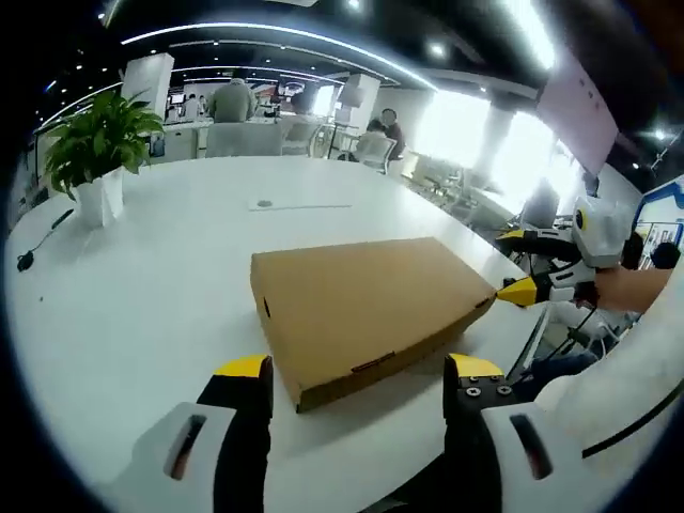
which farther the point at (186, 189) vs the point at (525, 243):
The point at (186, 189).
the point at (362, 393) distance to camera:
23cm.
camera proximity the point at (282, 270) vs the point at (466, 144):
The point at (282, 270).
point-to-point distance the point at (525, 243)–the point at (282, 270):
32cm.
